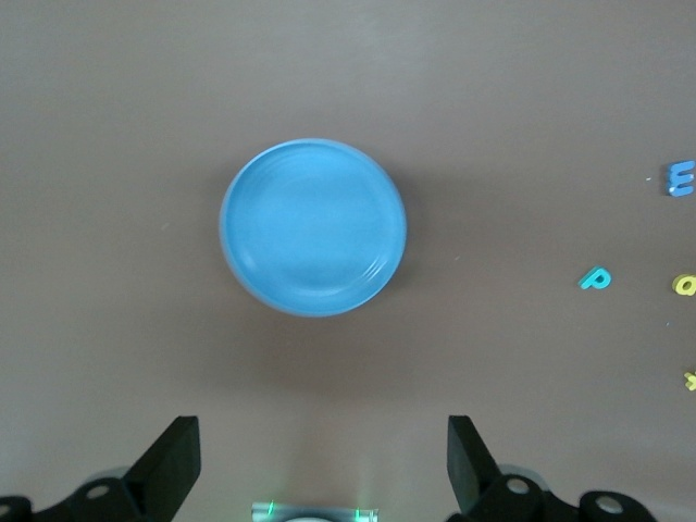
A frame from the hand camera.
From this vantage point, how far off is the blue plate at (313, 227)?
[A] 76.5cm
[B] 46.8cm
[B]
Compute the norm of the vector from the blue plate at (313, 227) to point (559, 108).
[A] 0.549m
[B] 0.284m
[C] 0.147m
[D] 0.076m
[B]
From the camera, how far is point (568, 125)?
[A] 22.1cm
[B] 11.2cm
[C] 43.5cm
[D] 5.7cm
[C]
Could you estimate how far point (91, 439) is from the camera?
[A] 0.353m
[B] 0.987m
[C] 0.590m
[C]
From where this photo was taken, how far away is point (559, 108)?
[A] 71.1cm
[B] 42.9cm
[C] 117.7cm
[B]
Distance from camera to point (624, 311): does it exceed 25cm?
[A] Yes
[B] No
[A]
